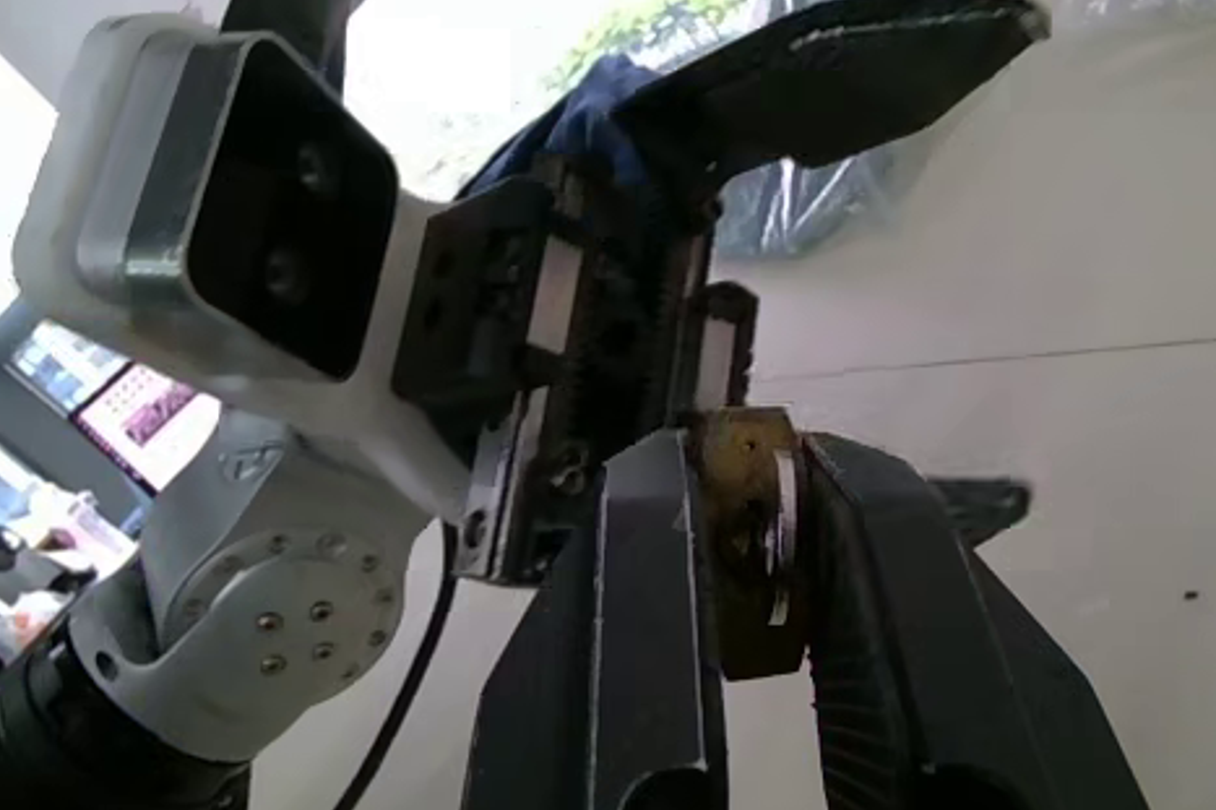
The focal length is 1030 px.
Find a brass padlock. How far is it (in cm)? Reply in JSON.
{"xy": [753, 530], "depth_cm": 9.2}
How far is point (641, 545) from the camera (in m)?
0.076
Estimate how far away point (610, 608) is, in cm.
7.0
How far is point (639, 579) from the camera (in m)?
0.073
